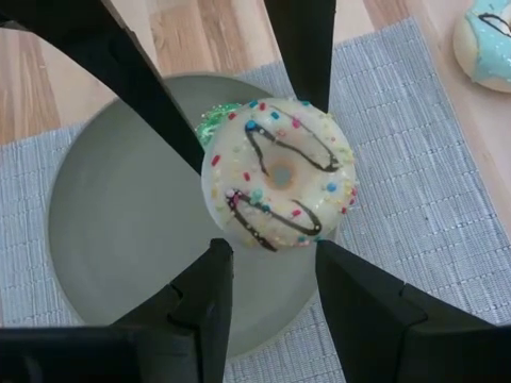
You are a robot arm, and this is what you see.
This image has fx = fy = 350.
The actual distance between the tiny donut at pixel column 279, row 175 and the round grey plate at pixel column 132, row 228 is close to 175 millimeters.
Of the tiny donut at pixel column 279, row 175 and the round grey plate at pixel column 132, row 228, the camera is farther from the round grey plate.
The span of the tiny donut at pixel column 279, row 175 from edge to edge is 47 millimeters.
